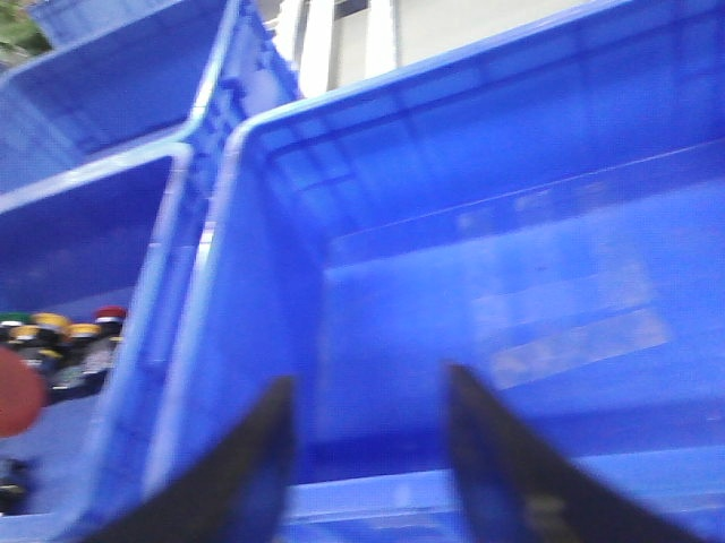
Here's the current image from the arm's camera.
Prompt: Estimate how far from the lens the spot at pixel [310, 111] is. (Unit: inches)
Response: The camera is 18.1 in from the spot at pixel [310, 111].

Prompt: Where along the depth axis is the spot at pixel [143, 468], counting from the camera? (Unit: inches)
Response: That's 14.2 in.

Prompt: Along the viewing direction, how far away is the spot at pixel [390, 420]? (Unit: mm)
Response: Roughly 449 mm from the viewpoint.

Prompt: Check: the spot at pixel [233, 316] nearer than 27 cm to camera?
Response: No.

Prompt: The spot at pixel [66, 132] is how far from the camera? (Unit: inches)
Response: Depth: 35.8 in.

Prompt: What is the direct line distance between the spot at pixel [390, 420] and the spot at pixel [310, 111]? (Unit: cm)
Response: The distance is about 26.0 cm.

